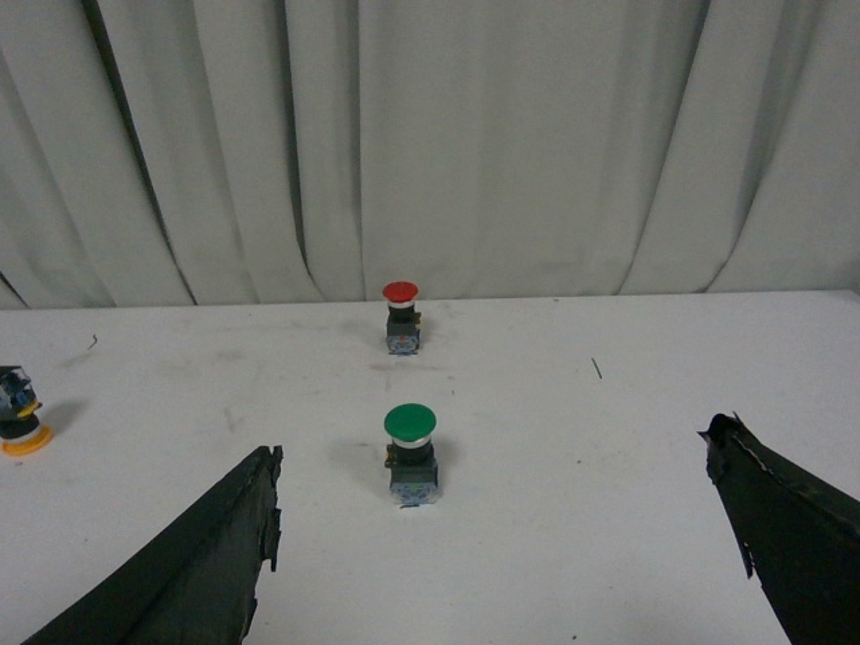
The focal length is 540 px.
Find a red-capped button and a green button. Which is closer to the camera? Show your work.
Red-capped button: pixel (398, 292), depth ≈ 56.7 cm
Green button: pixel (410, 422), depth ≈ 38.3 cm
Comparison: 38.3 < 56.7
Closer: green button
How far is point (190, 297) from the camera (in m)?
0.700
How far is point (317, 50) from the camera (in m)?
0.511
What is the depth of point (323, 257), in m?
0.654
